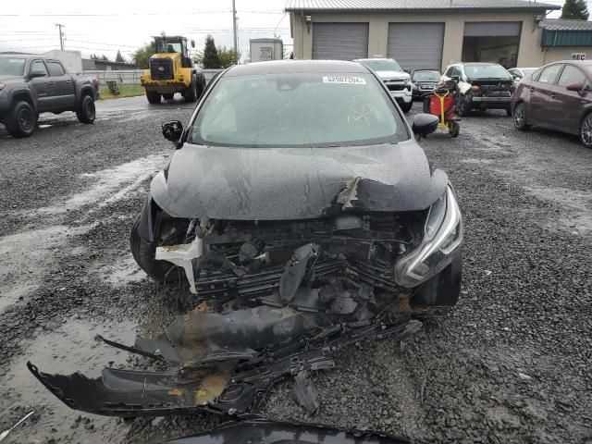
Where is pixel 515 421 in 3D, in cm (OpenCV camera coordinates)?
(100, 90, 210)

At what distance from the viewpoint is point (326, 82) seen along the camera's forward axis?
3836 millimetres

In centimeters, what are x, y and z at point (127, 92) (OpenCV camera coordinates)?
(-1106, -845, 3039)

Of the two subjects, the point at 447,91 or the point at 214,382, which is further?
the point at 447,91

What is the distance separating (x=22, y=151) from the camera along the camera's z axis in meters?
9.11

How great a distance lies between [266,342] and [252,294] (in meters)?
0.25

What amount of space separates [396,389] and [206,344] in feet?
3.17

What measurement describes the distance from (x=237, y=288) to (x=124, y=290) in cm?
147

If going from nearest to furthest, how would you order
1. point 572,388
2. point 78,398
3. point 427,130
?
1. point 78,398
2. point 572,388
3. point 427,130

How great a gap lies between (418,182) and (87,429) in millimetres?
2056

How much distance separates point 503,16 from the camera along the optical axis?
88.7 ft

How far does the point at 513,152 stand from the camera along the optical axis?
8.61 meters

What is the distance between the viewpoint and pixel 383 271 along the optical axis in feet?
7.80

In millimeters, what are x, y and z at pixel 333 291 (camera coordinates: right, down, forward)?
(193, 360, 2389)

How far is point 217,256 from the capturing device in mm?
2369

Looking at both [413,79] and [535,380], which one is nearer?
[535,380]

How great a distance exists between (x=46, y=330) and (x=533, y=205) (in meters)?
5.03

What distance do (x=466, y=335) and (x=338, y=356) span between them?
2.74 feet

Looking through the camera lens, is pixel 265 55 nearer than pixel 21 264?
No

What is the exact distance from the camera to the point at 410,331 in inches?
101

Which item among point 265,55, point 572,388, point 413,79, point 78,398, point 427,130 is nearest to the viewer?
point 78,398

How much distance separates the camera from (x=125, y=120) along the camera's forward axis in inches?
540

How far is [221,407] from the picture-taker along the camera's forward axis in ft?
6.54
